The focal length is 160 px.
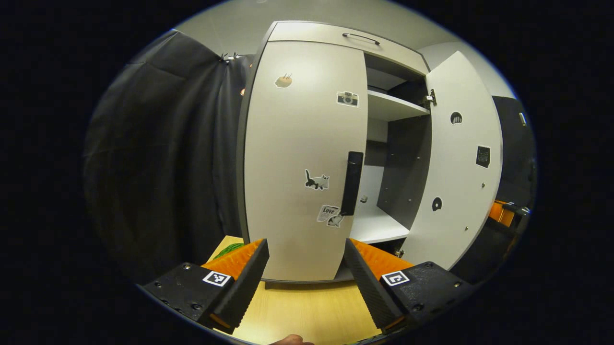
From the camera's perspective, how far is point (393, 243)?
488 mm

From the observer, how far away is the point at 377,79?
1.485 ft

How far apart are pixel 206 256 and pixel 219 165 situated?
0.716 m

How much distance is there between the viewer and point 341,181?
0.320 m

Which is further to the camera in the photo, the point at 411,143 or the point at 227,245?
the point at 227,245

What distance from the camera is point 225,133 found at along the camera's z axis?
846 mm

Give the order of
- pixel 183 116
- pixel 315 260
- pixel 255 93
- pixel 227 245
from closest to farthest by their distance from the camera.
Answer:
pixel 255 93 → pixel 315 260 → pixel 183 116 → pixel 227 245

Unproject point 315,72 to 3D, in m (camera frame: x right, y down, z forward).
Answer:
(0.021, -0.256, 0.269)

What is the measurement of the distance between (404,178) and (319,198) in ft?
1.225

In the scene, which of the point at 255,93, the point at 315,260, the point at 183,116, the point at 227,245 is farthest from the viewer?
the point at 227,245

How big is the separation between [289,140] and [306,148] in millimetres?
39

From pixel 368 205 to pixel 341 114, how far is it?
51.3 centimetres

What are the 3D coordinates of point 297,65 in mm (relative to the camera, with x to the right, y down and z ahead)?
(-20, -277, 262)

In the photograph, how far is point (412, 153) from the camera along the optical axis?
0.442 m

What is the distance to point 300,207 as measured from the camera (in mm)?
325

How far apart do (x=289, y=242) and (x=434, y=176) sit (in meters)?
0.459

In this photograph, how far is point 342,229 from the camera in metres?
0.347

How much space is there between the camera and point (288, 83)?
10.59 inches

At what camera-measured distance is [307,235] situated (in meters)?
0.343

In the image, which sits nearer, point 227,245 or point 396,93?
point 396,93

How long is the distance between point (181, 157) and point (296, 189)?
650 millimetres

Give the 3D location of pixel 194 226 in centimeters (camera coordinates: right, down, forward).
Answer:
(-63.9, 33.8, 65.1)

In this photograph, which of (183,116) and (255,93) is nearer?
(255,93)
